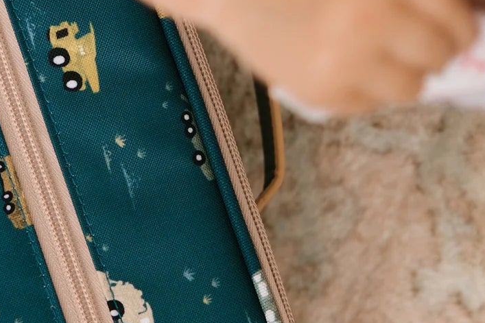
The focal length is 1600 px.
Distance of the bag handle from the lens? (Unit: cm)
58.8 centimeters.
